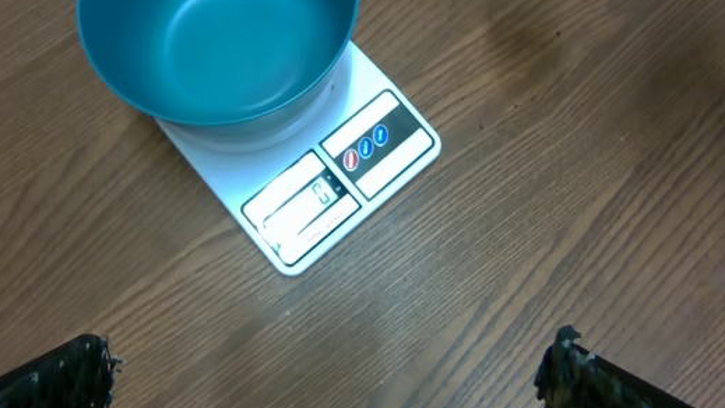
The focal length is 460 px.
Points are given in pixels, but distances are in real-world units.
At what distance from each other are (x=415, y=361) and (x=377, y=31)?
0.261 m

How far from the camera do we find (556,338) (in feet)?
1.075

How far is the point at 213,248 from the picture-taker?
332mm

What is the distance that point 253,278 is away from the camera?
1.077ft

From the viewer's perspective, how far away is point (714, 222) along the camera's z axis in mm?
356

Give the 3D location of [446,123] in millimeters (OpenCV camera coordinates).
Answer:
(65, -63, 362)

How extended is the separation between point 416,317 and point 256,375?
12.0 cm

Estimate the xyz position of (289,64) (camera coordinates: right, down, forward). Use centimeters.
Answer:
(-5.2, -10.0, 32.2)

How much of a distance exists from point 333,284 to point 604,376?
0.259 m

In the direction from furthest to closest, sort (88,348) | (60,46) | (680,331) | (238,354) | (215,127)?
1. (60,46)
2. (680,331)
3. (238,354)
4. (215,127)
5. (88,348)

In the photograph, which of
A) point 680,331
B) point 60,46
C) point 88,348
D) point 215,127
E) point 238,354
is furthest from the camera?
point 60,46

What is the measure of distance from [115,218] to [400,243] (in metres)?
0.217

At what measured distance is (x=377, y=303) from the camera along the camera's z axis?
32.9 centimetres

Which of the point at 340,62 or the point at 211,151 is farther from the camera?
the point at 340,62

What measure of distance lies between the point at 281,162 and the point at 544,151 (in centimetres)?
20.3

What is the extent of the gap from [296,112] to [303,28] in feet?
0.257

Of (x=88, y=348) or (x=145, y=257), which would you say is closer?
(x=88, y=348)

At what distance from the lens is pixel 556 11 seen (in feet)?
1.277

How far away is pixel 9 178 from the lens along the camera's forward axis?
0.336m

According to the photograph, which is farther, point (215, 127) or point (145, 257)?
point (145, 257)

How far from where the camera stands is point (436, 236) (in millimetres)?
342

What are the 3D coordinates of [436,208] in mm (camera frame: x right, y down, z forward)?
(55, 4, 347)

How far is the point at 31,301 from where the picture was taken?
31.6cm
